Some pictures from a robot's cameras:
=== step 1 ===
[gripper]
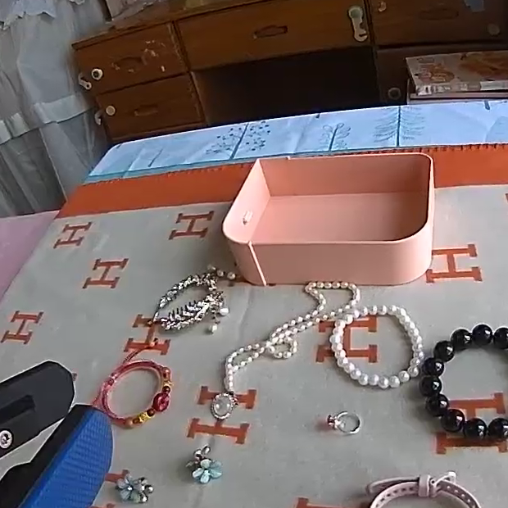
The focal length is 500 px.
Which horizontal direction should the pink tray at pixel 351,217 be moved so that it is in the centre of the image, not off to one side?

left

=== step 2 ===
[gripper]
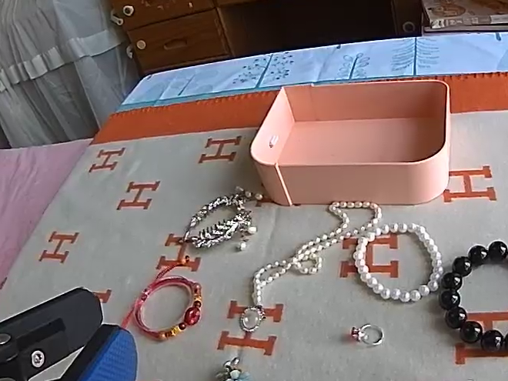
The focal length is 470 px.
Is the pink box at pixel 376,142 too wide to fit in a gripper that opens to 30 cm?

nope

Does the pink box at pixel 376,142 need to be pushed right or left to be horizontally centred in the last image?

left

